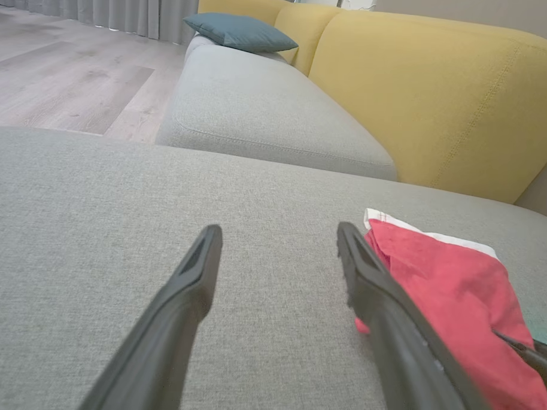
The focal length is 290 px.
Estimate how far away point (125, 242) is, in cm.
23.1
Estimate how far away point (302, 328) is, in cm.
20.8
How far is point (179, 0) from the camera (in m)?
3.05
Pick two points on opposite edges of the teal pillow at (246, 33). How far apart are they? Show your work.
Physical span ~ 67.0 cm
Edges: (184, 18), (297, 46)
Span in the image = sqrt((297 - 184)**2 + (46 - 18)**2) = 116 px
